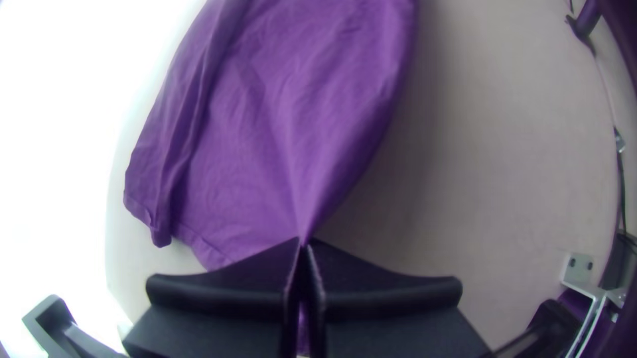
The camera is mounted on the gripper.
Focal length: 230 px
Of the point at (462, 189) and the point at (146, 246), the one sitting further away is the point at (146, 246).
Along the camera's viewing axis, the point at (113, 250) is 306 mm out.
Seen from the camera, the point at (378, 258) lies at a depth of 148 mm.
